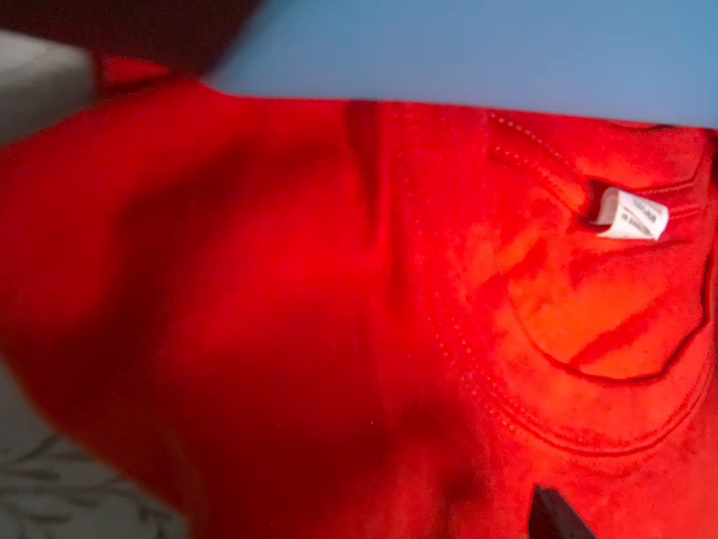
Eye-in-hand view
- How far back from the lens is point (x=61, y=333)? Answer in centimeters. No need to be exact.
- Roughly 7 cm from the viewpoint.
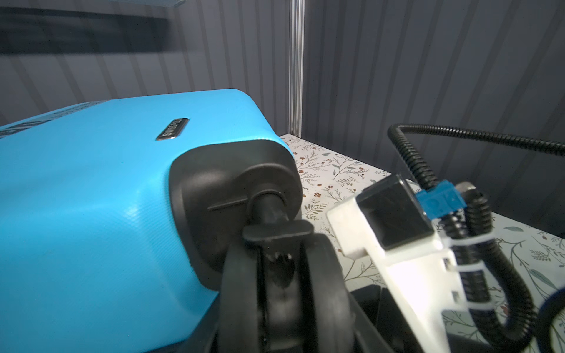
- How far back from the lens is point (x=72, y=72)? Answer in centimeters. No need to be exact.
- Roughly 38 cm from the viewpoint.
